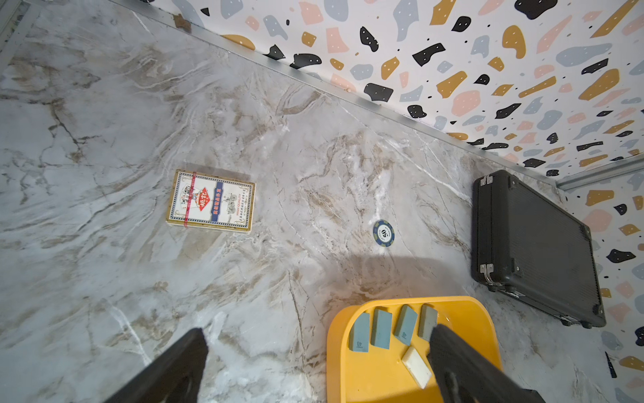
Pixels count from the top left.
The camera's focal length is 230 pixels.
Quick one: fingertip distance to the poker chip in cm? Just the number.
28.6
